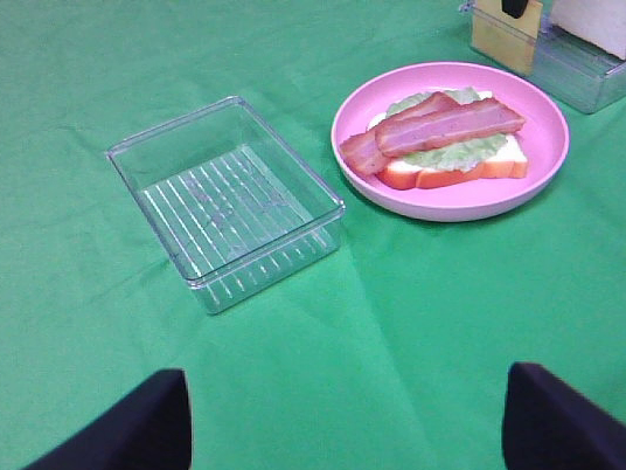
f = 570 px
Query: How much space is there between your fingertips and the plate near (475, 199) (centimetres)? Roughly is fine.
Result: About 40 centimeters
